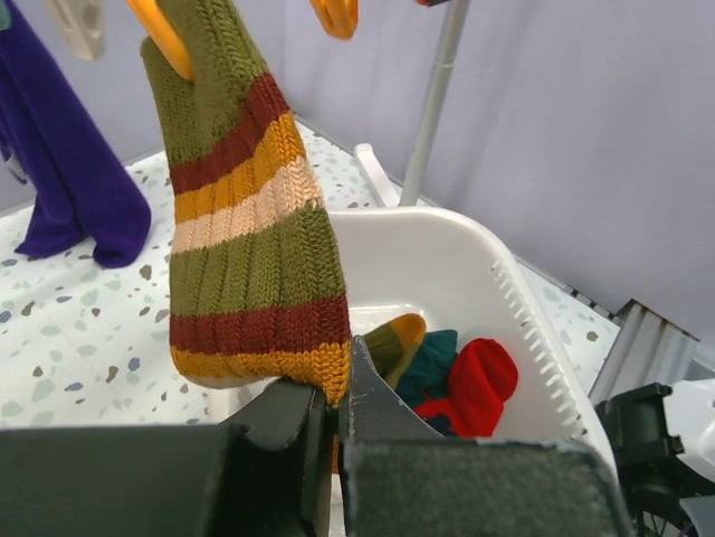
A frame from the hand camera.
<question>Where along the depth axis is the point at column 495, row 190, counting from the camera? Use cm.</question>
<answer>68.0</answer>
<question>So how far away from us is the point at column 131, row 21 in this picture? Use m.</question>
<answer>0.578</answer>
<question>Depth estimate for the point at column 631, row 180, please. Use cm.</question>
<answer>54.6</answer>
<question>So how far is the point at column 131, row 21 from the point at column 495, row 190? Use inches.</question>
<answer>22.3</answer>
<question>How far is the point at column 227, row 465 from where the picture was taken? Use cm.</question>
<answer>3.5</answer>
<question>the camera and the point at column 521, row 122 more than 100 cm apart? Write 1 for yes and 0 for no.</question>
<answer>0</answer>
